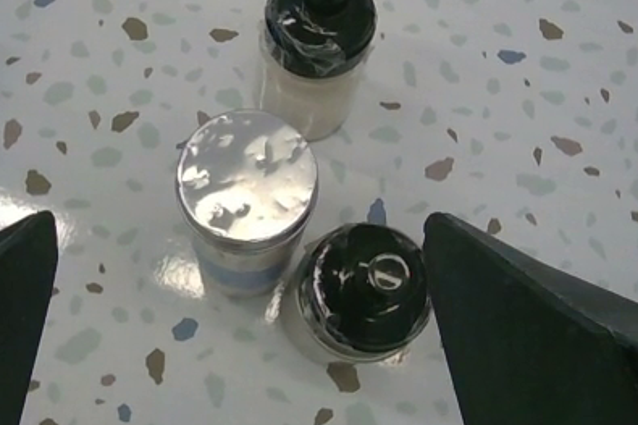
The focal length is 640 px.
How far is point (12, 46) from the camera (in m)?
0.443
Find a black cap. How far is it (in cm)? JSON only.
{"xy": [364, 280], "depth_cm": 25.0}
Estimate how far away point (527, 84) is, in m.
0.439
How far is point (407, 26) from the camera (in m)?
0.454
